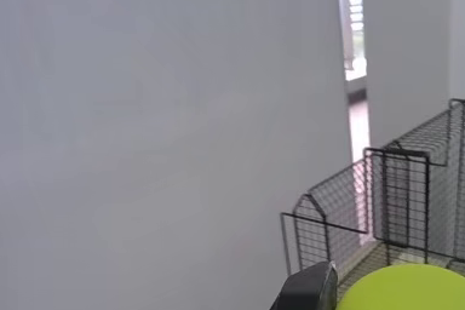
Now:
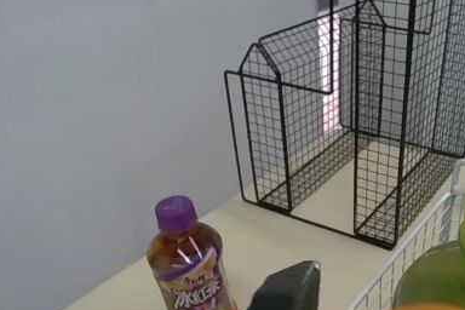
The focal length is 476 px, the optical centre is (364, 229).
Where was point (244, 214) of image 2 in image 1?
out of view
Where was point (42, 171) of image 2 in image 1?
[137, 297]
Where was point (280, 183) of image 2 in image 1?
hidden
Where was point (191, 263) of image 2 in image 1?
out of view
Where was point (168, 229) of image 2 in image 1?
out of view
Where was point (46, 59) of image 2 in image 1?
[146, 212]
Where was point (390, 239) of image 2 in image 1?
out of view
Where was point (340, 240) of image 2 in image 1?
out of view
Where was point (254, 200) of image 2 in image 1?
out of view
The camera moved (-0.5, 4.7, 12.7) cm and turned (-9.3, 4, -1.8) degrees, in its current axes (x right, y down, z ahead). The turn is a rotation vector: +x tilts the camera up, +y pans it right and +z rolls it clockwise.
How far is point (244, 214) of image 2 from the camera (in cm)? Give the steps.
In image 1: out of view, so can't triangulate
Estimated depth ≈ 62.9 cm
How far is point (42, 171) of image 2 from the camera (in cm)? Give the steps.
In image 1: (137, 297)
Lens distortion: too large to triangulate
Estimated depth ≈ 57.3 cm
